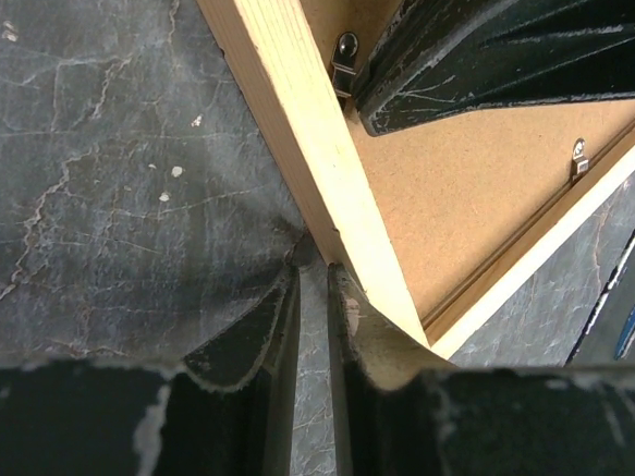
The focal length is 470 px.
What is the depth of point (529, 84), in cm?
11.4
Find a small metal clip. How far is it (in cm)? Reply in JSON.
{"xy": [581, 162], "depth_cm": 21.4}
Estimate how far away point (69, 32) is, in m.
0.10
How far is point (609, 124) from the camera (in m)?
0.22
